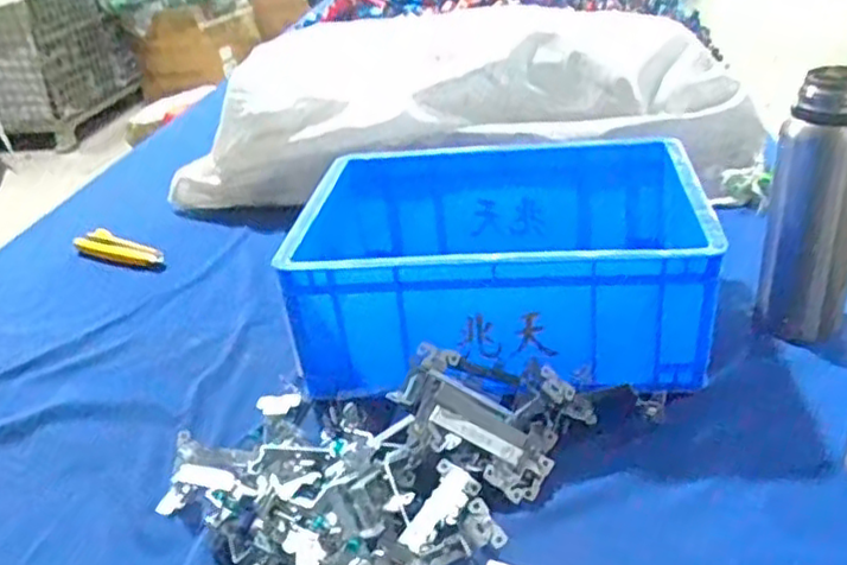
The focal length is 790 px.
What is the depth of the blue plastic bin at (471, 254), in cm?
71.6
